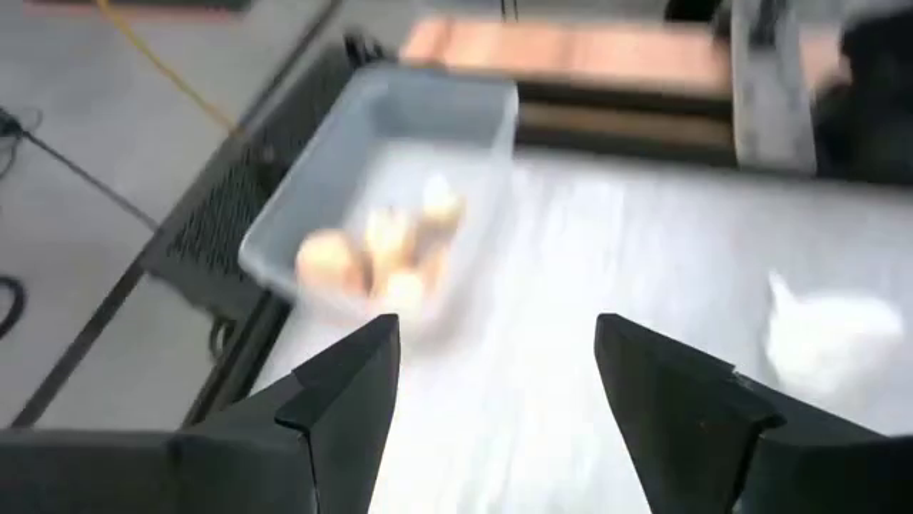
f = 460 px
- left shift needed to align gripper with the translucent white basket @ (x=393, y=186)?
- Yes
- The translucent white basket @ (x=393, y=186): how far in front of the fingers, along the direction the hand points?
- Approx. 26.9 centimetres
